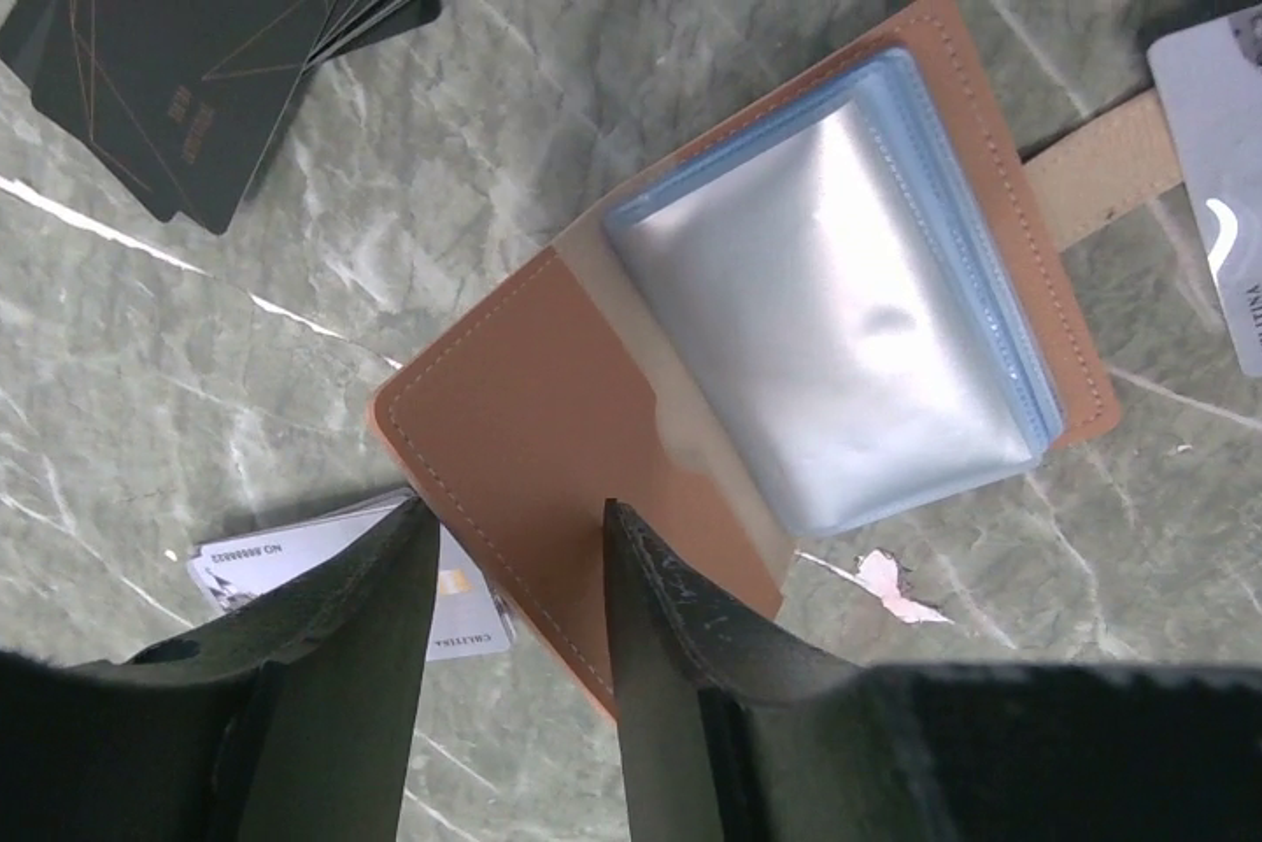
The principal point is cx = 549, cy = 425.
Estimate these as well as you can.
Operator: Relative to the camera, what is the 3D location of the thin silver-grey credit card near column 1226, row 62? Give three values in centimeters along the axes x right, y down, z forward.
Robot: (13.1, -7.1, 14.6)
